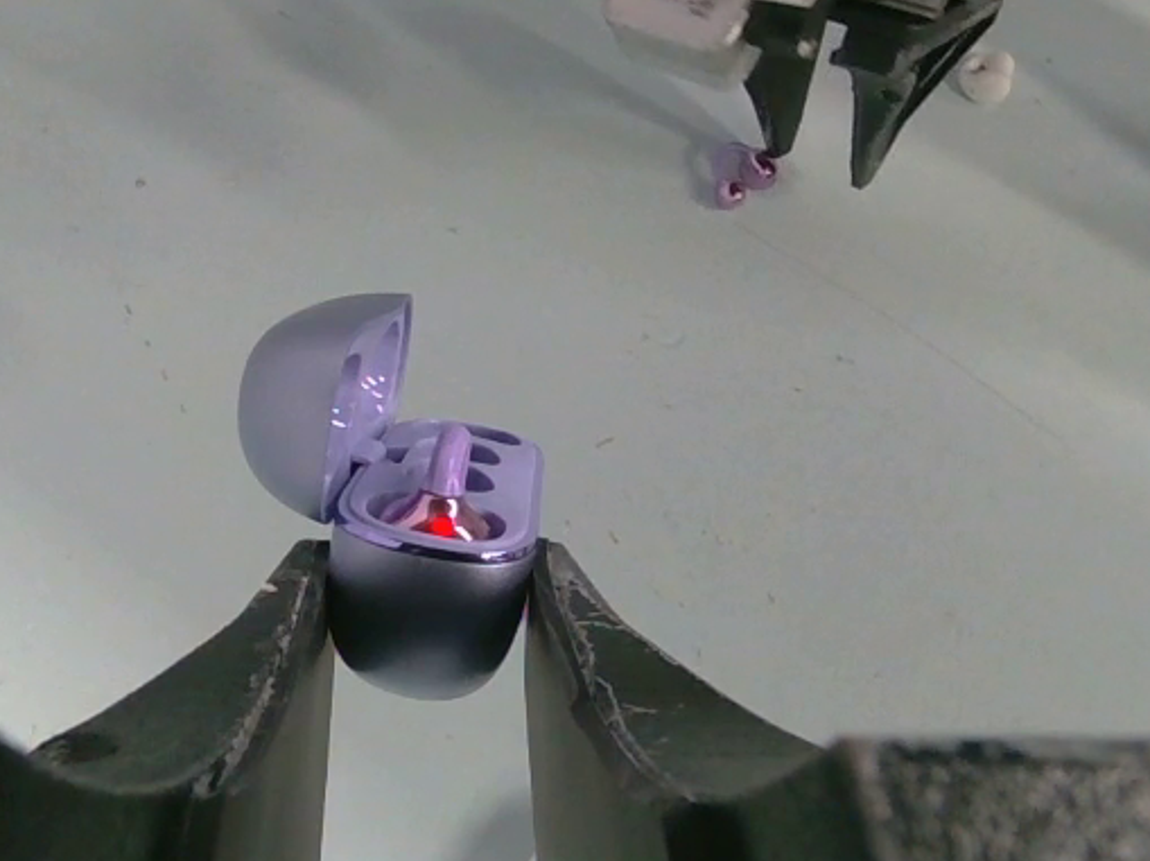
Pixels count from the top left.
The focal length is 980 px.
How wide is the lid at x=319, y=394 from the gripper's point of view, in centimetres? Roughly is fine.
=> 2 cm
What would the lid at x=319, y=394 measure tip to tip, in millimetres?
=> 32 mm
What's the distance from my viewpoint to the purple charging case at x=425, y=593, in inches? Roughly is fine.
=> 5 in
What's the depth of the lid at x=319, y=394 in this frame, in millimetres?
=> 128 mm
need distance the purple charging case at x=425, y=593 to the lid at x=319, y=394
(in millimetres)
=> 30 mm
